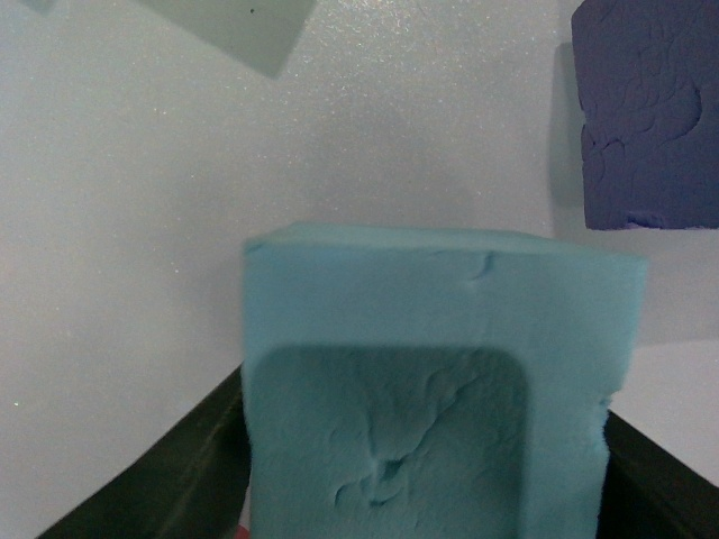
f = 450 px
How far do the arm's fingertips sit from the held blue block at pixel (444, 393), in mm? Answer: 36
